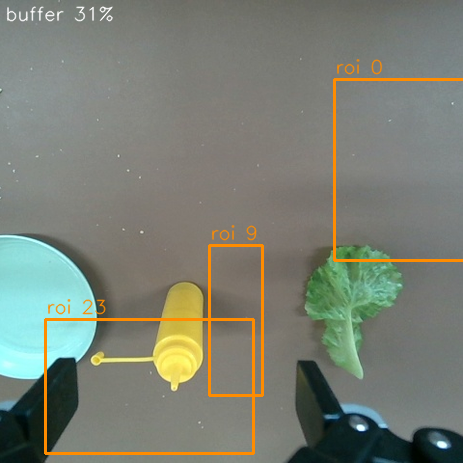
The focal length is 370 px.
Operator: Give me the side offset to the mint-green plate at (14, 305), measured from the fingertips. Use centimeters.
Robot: The horizontal offset in the image from the tool tip to the mint-green plate at (14, 305) is 24.7 centimetres to the left.
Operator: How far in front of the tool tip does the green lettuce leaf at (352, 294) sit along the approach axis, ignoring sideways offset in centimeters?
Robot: The green lettuce leaf at (352, 294) lies ahead of the gripper tips, along the gripper axis, by 29.1 centimetres.
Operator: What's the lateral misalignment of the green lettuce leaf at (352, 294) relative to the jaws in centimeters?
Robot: The left/right displacement of the green lettuce leaf at (352, 294) relative to the tool tip is 18.4 centimetres to the right.
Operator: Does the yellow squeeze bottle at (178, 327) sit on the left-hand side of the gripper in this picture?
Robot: yes
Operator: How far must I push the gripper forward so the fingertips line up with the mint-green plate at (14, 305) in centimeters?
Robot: The forward distance from the fingertips along the gripper's pointing direction to the mint-green plate at (14, 305) is 31.7 centimetres.
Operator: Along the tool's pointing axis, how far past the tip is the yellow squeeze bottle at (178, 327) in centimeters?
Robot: Along the gripper's pointing direction, the yellow squeeze bottle at (178, 327) lies ahead of the fingertips by 20.0 centimetres.
